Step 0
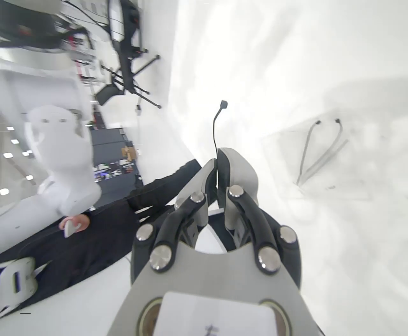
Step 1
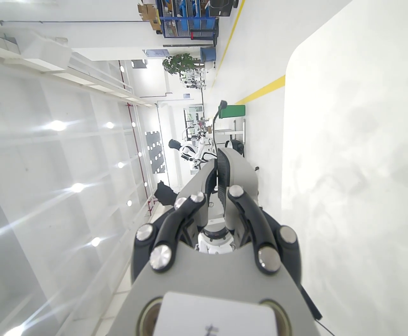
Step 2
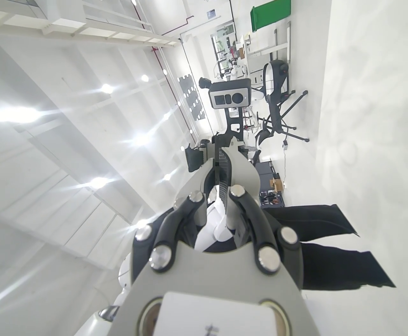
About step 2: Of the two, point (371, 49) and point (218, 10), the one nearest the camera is point (371, 49).
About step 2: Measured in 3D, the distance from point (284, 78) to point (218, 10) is 484.8 cm.
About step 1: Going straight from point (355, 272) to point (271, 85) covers 182.7 cm.
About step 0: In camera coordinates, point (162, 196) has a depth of 81.2 cm.
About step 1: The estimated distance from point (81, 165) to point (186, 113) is 455.8 cm.
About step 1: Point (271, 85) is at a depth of 166.8 cm.
